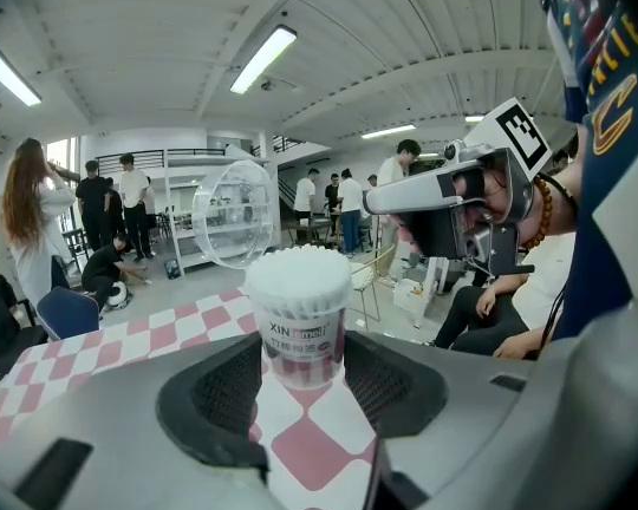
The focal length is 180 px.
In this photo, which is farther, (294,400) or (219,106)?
(219,106)

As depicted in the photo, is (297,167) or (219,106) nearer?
(219,106)

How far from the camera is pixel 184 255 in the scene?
2.767 m

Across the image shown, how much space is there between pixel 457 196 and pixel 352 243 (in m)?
3.133

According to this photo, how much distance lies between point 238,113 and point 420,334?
14.630 feet

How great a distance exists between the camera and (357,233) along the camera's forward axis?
125.82 inches

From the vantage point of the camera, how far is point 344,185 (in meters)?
2.861

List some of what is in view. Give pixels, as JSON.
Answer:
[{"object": "container", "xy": [300, 309]}]

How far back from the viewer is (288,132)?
3741mm

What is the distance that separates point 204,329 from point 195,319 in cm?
5.9

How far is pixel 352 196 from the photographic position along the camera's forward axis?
2880 millimetres

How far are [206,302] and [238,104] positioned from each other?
3.629m

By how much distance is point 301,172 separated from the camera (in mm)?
5957

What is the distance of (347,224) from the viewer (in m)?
3.071

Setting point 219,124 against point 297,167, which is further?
point 297,167

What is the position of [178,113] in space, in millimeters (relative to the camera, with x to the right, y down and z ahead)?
(-2353, -2439, 2016)

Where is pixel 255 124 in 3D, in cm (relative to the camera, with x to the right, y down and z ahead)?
(-128.7, -275.8, 309.4)

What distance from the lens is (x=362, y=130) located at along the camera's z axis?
13.579 feet
